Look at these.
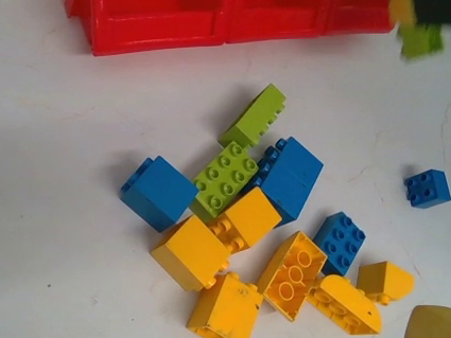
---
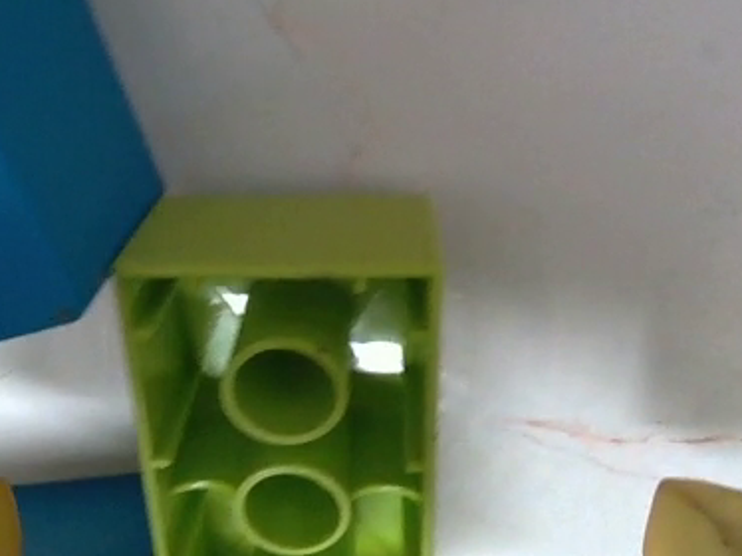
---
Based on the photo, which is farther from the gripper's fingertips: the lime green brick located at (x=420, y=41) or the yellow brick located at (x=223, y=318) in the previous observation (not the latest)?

lime green brick

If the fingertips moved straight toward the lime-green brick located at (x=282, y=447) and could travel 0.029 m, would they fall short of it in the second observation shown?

No.

